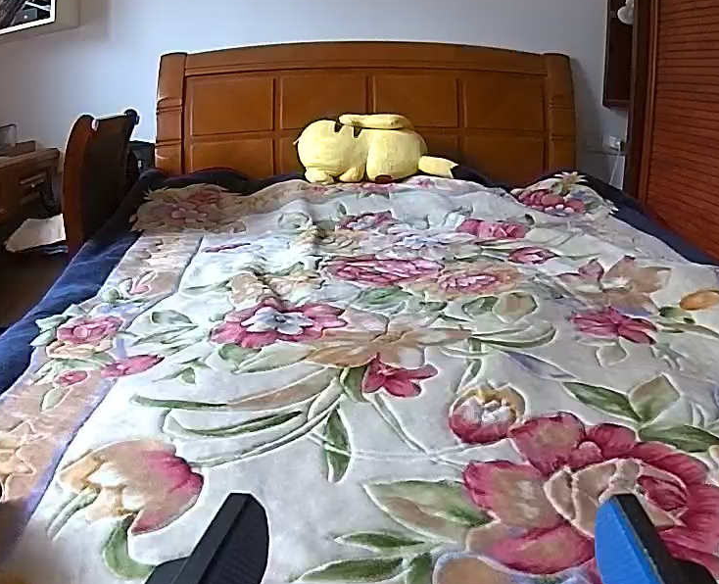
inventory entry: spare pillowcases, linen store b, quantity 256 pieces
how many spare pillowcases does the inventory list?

256 pieces

Which of these is closer to the viewer: the floral blanket at (407,383) or point (329,179)?

The floral blanket at (407,383).

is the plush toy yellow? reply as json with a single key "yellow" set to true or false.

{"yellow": true}

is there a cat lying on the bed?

no, there's no cat on the bed.

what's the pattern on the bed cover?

large flowers and green leaves

